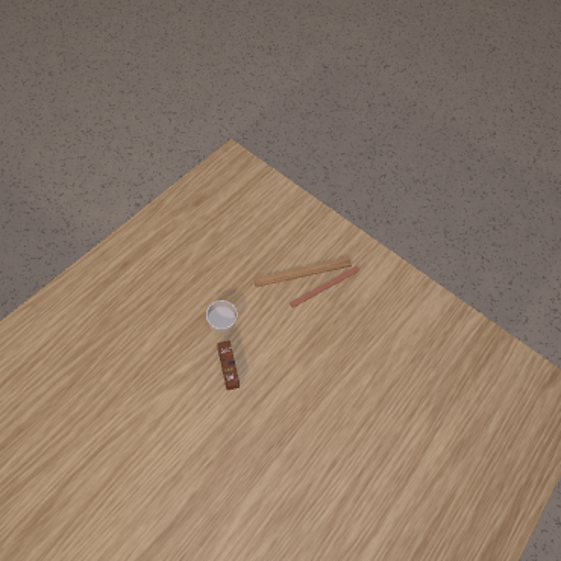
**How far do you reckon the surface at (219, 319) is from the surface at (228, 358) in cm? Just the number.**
6.6

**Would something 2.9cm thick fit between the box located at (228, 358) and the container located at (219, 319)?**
No

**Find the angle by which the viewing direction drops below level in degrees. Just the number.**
62

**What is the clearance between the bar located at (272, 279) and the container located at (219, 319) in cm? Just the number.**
5.2

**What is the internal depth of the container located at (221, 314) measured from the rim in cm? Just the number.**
1.7

